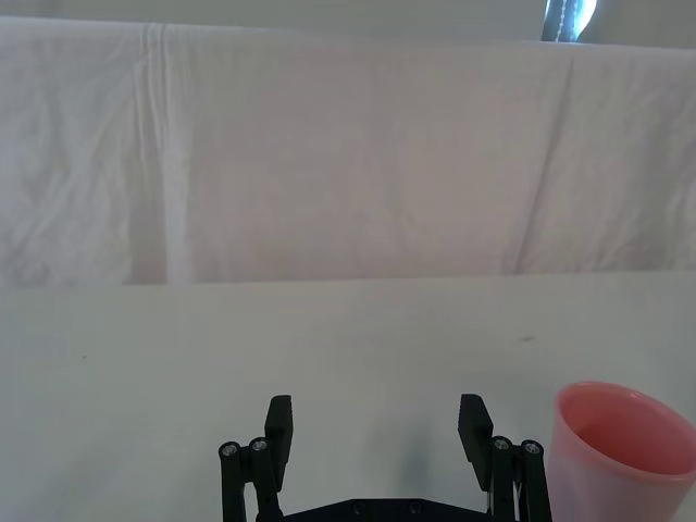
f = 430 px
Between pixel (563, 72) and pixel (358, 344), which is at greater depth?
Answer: Pixel (563, 72)
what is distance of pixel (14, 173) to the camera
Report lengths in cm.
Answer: 51.9 centimetres
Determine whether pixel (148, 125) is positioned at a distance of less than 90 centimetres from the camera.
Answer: Yes
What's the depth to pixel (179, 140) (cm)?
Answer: 52.7 centimetres
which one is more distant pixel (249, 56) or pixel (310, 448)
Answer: Pixel (249, 56)
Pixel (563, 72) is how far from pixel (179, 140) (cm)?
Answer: 49.3 centimetres
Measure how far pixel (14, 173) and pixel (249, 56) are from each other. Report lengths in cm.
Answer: 32.0 centimetres
